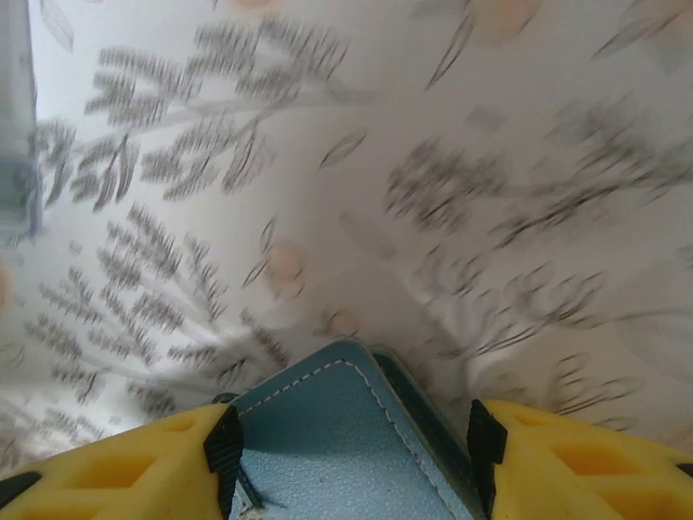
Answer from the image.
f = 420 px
Question: Distance from the end of the fingers to the card holder seen at (x=348, y=441), please.
Answer: Approx. 0.5 cm.

